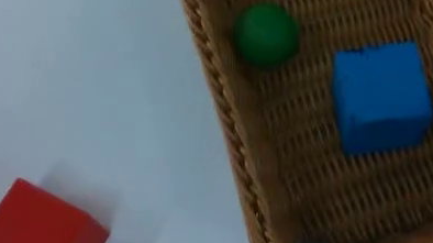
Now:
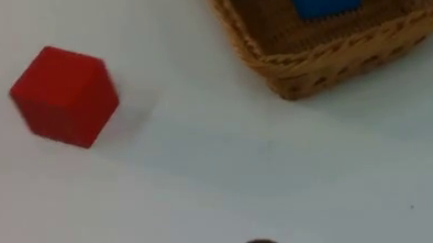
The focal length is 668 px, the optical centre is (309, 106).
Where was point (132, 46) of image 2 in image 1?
[129, 144]
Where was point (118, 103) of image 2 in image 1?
[106, 237]
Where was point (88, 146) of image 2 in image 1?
out of view
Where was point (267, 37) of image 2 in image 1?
[296, 169]
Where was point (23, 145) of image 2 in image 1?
out of view
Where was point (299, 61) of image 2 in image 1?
out of view
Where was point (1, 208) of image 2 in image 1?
out of view
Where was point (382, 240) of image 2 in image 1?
out of view
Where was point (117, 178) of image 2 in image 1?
out of view
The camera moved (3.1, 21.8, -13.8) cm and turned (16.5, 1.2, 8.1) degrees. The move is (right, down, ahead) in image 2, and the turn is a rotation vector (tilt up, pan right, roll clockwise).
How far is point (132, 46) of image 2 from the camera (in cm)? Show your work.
In image 1: (129, 144)
Lens distortion: small
Without the rotation = (129, 144) rotated by (-16.5, -1.2, -8.1) degrees = (123, 375)
Disparity in y = 375 − 46 = 329 px
Pixels from centre = 375 − 106 = 269 px
Depth = (focal length × move down − pixels from centre × move ahead) / disparity = (668 × 21.8 − 269 × (-13.8)) / 329 = (14562.4 − (-3712.2)) / 329 = 18274.6 / 329 = 55.5 cm
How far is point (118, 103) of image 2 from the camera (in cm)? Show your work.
In image 1: (106, 237)
Lens distortion: small
Without the rotation = (106, 237) rotated by (-16.5, -1.2, -8.1) degrees = (104, 490)
Disparity in y = 490 − 103 = 387 px
Pixels from centre = 490 − 106 = 384 px
Depth = (focal length × move down − pixels from centre × move ahead) / disparity = (668 × 21.8 − 384 × (-13.8)) / 387 = (14562.4 − (-5299.2)) / 387 = 19861.6 / 387 = 51.3 cm
